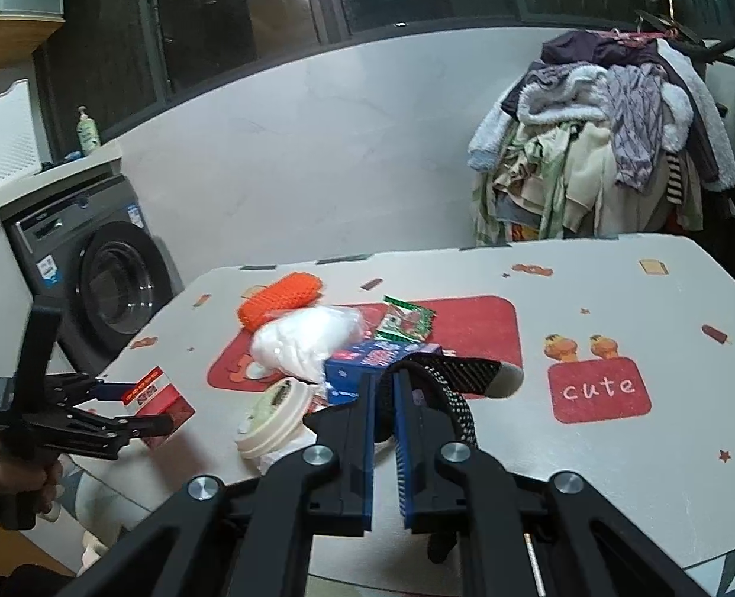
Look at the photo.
Input: which one is more distant the point at (131, 413) or the point at (168, 462)
Output: The point at (168, 462).
Input: Find the front-loading washing machine. Give the pixel, then the depth in centimeters.
Output: (112, 285), 109.8 centimeters
Input: How far from the camera would you say the table at (648, 477) is?
Output: 18.1 centimeters.
Input: I need to know if the point at (246, 268) is closer than 200 centimeters to the camera.
Output: Yes.
